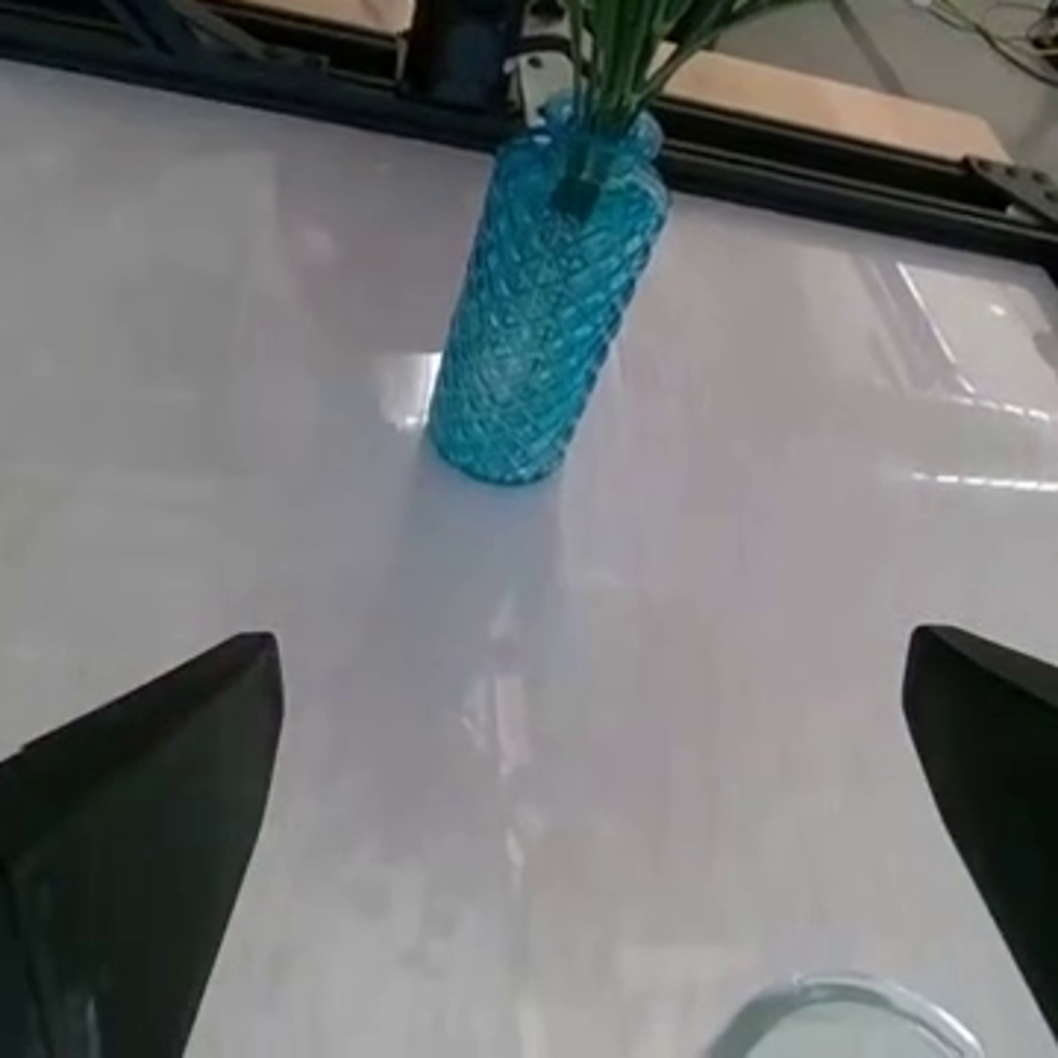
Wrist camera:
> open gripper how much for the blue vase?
Approx. 5.2 cm.
